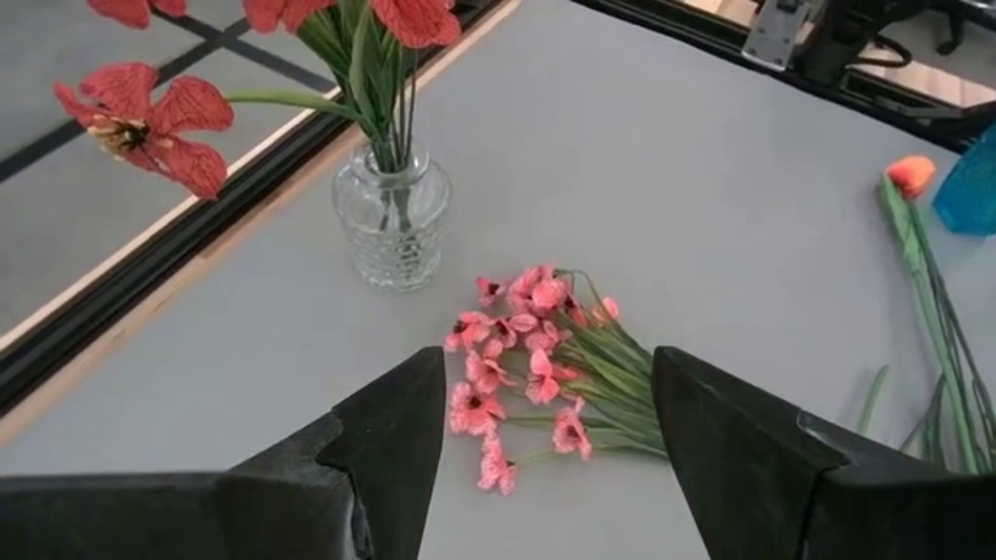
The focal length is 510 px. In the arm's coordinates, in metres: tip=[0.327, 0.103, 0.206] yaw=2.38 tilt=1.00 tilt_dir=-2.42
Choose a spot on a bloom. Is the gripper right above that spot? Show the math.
Bloom: pixel (136, 126)
Spot straight below the gripper: (470, 548)
Gap right in the picture ≈ -0.092 m
Gap up in the picture ≈ 0.040 m
Picture right, in the arm's axes = (cos(yaw), sin(yaw)) = (cos(2.38), sin(2.38)) = (-0.724, 0.690)
Picture up, in the arm's axes = (-sin(yaw), cos(yaw)) = (-0.690, -0.724)
Move = gap right × picture right + gap up × picture up = -0.092 × (-0.724, 0.690) + 0.040 × (-0.690, -0.724) = (0.039, -0.092) m
Target = tip + move = (0.327, 0.103) + (0.039, -0.092) = (0.366, 0.011) m
Distance to move = √(0.039² + (-0.092)²) = 0.100 m
Lined up (within 0.02 m)? 0.100 ≥ 0.02, so no
